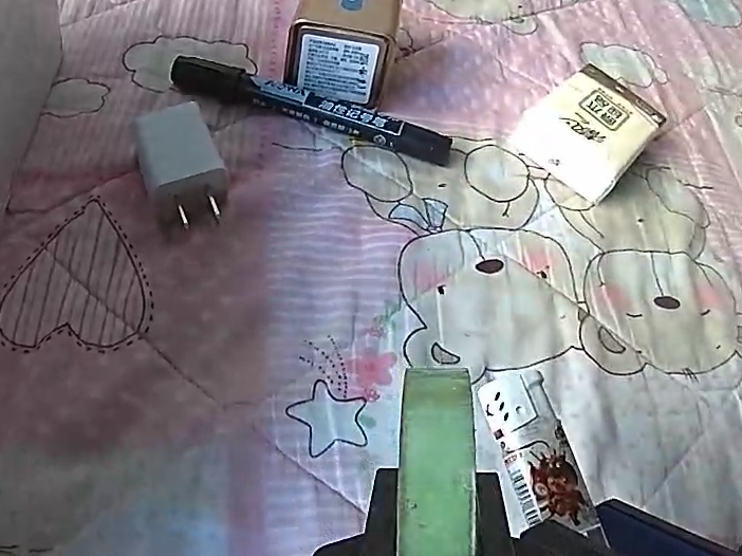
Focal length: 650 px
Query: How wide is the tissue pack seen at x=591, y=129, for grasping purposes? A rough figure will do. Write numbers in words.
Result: fifty-four millimetres
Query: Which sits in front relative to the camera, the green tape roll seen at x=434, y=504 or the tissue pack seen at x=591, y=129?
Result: the green tape roll
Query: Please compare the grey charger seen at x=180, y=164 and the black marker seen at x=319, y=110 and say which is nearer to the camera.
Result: the grey charger
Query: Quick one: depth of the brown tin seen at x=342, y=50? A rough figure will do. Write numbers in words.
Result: two hundred sixty-five millimetres
